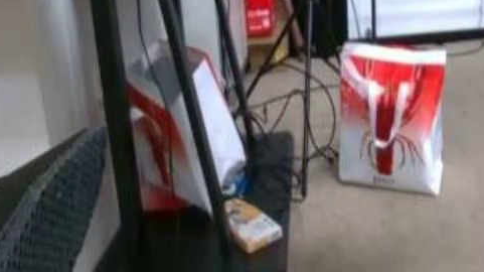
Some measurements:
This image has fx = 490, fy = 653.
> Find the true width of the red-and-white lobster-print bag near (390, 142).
0.3 meters
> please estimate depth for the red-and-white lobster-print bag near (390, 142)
1.4 meters
